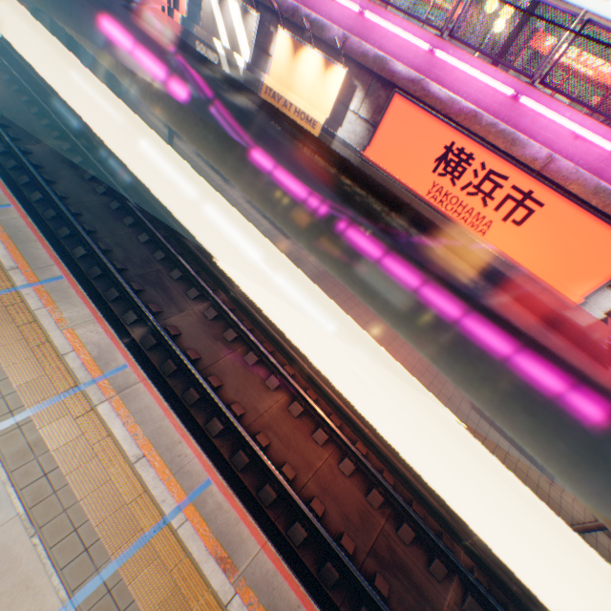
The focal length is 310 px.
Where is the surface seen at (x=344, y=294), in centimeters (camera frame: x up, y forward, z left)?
(40, 1109, -140)

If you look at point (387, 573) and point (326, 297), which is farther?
point (326, 297)

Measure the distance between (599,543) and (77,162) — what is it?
21.2 metres

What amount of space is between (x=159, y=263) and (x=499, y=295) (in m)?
11.6

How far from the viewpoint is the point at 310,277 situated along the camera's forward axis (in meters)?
11.0

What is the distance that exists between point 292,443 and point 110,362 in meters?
4.83

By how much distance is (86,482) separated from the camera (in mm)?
5176

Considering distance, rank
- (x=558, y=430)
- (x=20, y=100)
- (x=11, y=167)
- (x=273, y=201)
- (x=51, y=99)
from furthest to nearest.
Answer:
(x=51, y=99) > (x=20, y=100) > (x=11, y=167) > (x=273, y=201) > (x=558, y=430)

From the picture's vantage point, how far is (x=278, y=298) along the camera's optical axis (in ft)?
1.36

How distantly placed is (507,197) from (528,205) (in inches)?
19.1

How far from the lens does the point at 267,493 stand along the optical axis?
7059mm

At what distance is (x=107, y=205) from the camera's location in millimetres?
11484

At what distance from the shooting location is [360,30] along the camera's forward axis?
833cm

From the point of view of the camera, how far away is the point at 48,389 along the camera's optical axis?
586cm

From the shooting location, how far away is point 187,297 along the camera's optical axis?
395 inches

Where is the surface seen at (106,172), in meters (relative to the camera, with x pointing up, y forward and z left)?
(5.45, 12.49, 8.14)

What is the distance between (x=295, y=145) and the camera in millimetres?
324

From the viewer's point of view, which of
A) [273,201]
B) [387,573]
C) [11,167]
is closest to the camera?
[273,201]

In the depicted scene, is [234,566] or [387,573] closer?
[234,566]

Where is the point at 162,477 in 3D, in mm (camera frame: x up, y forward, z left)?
(-3168, 5617, 2624)

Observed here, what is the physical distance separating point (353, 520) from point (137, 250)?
10465 mm

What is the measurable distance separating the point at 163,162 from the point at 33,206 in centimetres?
1369

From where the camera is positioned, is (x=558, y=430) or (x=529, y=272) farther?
(x=529, y=272)
